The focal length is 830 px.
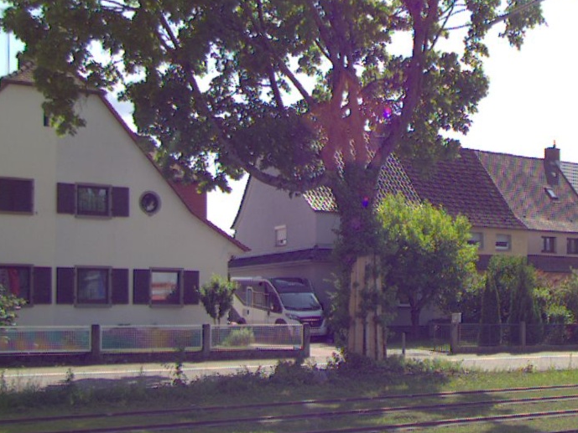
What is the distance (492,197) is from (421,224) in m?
10.9

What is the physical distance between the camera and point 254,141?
1733 cm

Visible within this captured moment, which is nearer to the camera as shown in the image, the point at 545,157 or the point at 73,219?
the point at 73,219

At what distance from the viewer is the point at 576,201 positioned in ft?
158

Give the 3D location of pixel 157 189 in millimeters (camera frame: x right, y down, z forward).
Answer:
(-4669, -884, 30155)

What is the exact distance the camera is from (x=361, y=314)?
17.6 m

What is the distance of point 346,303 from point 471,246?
82.8 ft

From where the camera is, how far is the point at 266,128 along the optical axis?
16304mm

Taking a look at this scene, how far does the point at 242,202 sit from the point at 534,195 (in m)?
16.7

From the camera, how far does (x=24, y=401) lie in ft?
40.5

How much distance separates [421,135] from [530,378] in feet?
21.3

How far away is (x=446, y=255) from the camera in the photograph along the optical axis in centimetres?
3526

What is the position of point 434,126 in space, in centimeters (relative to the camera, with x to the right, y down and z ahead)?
(406, -239, 2298)

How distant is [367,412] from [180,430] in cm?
277

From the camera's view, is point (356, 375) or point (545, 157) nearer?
point (356, 375)

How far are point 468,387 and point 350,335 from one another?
12.0 ft

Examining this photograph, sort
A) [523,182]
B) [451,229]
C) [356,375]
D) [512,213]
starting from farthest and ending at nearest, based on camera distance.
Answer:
1. [523,182]
2. [512,213]
3. [451,229]
4. [356,375]

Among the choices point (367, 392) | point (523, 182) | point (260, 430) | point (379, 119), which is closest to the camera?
point (260, 430)

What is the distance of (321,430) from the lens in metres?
9.57

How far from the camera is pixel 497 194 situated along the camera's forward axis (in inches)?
1775

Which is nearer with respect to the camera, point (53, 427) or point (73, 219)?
point (53, 427)

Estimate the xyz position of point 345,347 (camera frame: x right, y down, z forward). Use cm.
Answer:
(122, 272, 1750)

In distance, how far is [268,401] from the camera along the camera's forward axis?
41.4 ft
